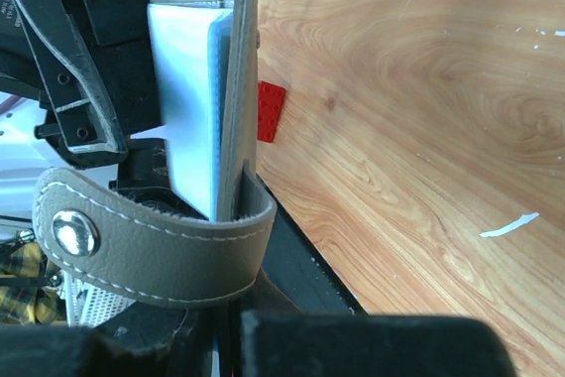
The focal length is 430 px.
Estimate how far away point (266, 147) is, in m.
0.504
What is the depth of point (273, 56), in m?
0.527
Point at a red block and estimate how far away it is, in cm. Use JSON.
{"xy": [272, 93], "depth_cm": 47.7}
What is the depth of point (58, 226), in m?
0.080
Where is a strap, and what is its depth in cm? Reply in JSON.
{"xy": [169, 260], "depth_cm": 7.9}
